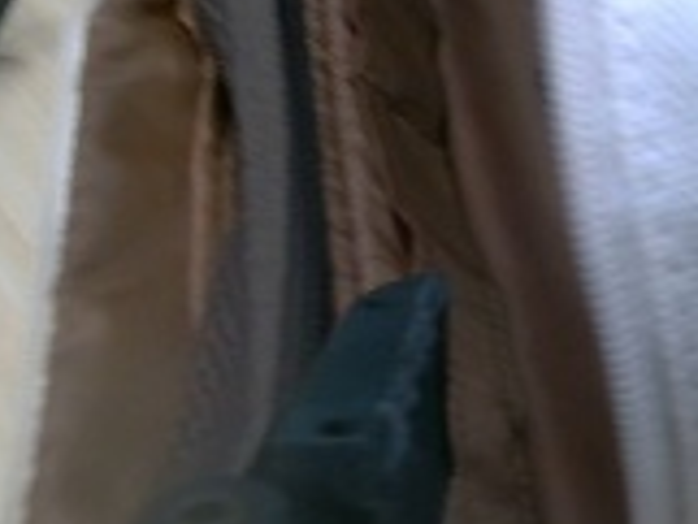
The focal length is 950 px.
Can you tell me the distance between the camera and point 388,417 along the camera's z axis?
0.252 ft

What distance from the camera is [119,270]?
20.3 centimetres

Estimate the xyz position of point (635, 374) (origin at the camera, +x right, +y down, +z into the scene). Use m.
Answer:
(0.024, 0.010, 0.078)

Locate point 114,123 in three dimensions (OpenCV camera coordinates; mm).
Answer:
(-49, -30, 221)

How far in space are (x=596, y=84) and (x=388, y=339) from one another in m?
0.03

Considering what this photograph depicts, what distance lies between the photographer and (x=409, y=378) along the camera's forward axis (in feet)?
0.27

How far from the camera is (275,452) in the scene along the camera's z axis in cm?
7.5

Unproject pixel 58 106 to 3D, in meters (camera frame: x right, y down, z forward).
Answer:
(-0.072, -0.040, 0.265)

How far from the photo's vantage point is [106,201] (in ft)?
0.70

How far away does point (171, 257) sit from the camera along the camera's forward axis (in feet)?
0.66

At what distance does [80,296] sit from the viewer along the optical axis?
20.3 centimetres

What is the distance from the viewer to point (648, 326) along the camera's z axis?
7.2 cm

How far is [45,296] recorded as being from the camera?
0.21m
